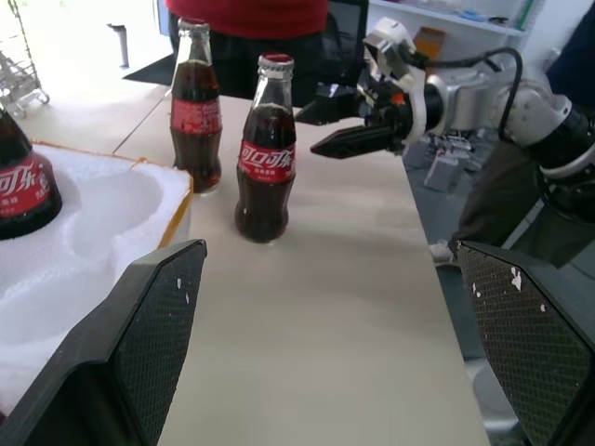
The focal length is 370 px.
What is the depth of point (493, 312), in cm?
8.4
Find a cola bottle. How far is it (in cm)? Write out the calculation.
Pixel: (195, 125)
Edge pixels: (196, 20), (196, 191)
Size in the image = 191 − 20 = 171 px
Real size ≈ 17.4 cm
Distance from the camera = focal length × real size ÷ size in the image = 370 × 17.4 ÷ 171 = 37.6 cm
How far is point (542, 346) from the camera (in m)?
0.067
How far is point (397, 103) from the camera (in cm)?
34.0
